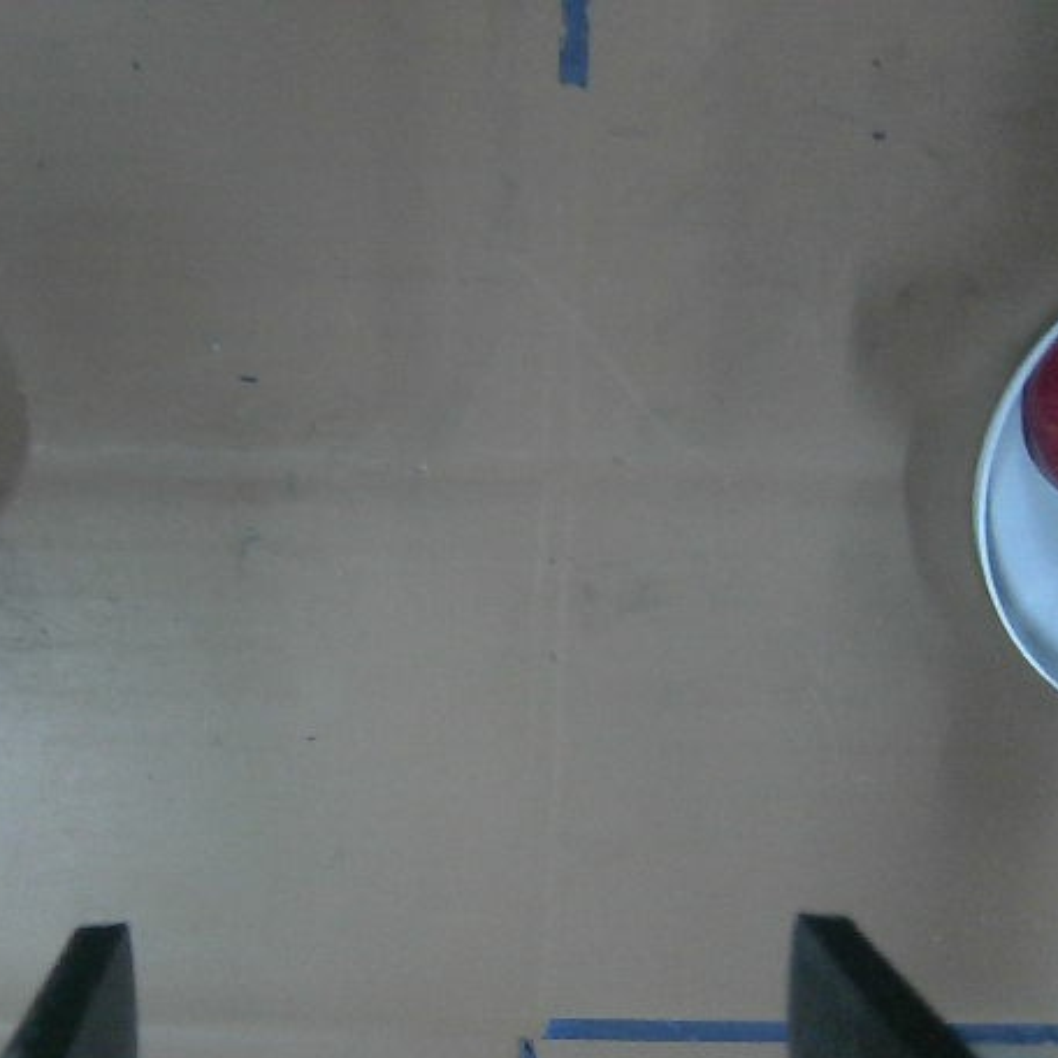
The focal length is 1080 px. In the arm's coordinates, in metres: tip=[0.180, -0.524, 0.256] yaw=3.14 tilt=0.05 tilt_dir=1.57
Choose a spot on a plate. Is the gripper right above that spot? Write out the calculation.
Plate: pixel (1045, 551)
Going straight down, the gripper lands at: (412, 608)
Gap right in the picture ≈ 0.239 m
Gap up in the picture ≈ 0.017 m
Picture right, in the arm's axes = (cos(yaw), sin(yaw)) = (cos(3.14), sin(3.14)) = (-1.000, 0.002)
Picture up, in the arm's axes = (-sin(yaw), cos(yaw)) = (-0.002, -1.000)
Move = gap right · picture right + gap up · picture up = 0.239 · (-1.000, 0.002) + 0.017 · (-0.002, -1.000) = (-0.239, -0.017) m
New position = tip + move = (0.180, -0.524) + (-0.239, -0.017) = (-0.059, -0.541) m
Distance to move = √((-0.239)² + (-0.017)²) = 0.240 m
Lined up (within 0.02 m)? 0.240 ≥ 0.02, so no
